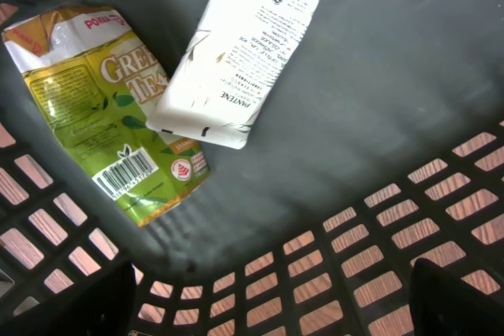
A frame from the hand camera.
Question: tool tip to the green tea packet seen at (108,122), distance please
(Unit: cm) No need to be exact. Answer in a sentence.
Answer: The straight-line distance between the gripper tips and the green tea packet seen at (108,122) is 15 cm.

Question: How big is the sideways gap from the hand to the white sachet seen at (233,70), and which way, in cm? No need to be exact. Answer in a sentence.
Answer: The off-center distance of the white sachet seen at (233,70) from the gripper centerline is 2 cm left.

Question: Estimate the distance between the camera and the white sachet seen at (233,70). (Unit: cm) No need to be exact. Answer in a sentence.
Answer: From the viewpoint of this photo, the white sachet seen at (233,70) is 17 cm away.

